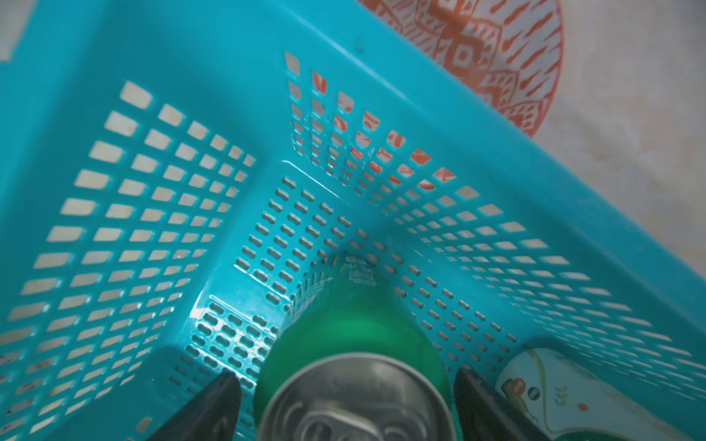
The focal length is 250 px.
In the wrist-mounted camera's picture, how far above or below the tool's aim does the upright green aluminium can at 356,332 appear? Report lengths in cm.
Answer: up 3.0 cm
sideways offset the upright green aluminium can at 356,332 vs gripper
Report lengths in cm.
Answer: right 0.2 cm
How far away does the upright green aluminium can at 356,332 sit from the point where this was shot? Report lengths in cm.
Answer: 7.4 cm
